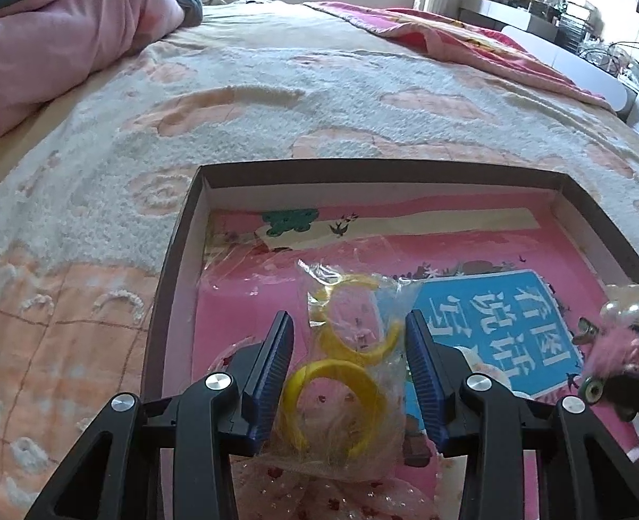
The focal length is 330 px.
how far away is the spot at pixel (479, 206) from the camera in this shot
9.1 inches

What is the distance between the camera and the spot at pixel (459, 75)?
18.9 inches

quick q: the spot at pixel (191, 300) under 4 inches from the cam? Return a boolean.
false

